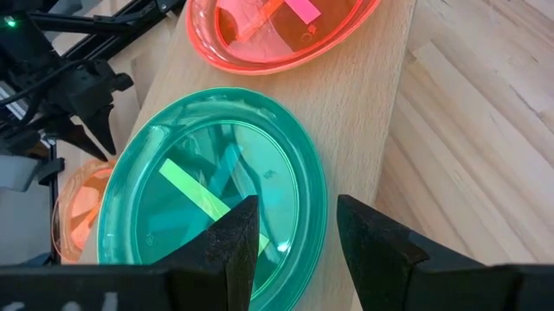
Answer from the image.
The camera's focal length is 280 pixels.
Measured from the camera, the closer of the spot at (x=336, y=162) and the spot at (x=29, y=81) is the spot at (x=336, y=162).
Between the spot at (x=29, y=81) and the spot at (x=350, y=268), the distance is 39.9 cm.
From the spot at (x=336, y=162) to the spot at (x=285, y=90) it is 6.2 cm.
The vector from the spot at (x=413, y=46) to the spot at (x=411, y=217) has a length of 19.3 cm.
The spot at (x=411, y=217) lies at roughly 26.8 cm from the camera.
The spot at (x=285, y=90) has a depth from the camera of 18.8 cm.
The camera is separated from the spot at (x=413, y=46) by 31.8 cm.
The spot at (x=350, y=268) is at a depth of 9.3 cm.
